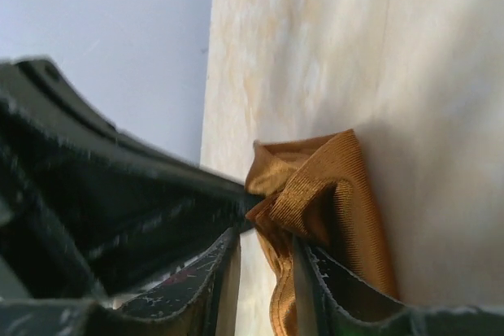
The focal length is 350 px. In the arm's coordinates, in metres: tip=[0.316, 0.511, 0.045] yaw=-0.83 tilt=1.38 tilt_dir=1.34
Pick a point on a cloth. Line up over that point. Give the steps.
Cloth: at (308, 174)
Where the gripper would land: (267, 233)
Error right in the image ≈ 0.037 m
Error up in the image ≈ 0.022 m
Image right, in the arm's axes = (cos(yaw), sin(yaw)) = (cos(-0.83), sin(-0.83)) = (0.675, -0.738)
Image up, in the arm's axes = (-sin(yaw), cos(yaw)) = (0.738, 0.675)
Move = error right × image right + error up × image up = 0.037 × (0.675, -0.738) + 0.022 × (0.738, 0.675) = (0.041, -0.012) m
Target = tip + move = (0.316, 0.511) + (0.041, -0.012) = (0.357, 0.499) m
Distance to move = √(0.041² + (-0.012)²) = 0.043 m
Lined up to begin with (within 0.02 m)? 0.043 ≥ 0.02, so no
